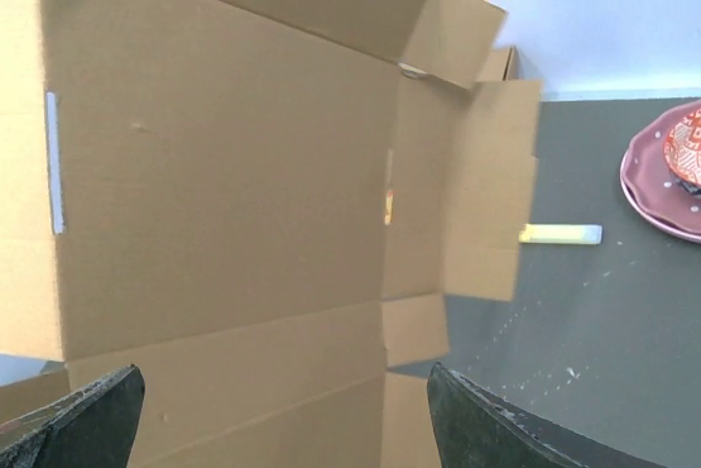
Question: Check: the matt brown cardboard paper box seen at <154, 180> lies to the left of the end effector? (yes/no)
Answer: yes

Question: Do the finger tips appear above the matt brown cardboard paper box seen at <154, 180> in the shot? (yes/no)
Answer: No.

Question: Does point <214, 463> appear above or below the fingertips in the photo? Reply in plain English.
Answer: Point <214, 463> appears below the fingertips in the photo.

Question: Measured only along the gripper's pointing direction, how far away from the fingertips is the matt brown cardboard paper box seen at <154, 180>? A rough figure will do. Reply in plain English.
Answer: Along the tool axis, the matt brown cardboard paper box seen at <154, 180> sits beyond the tool tip by 12 cm.

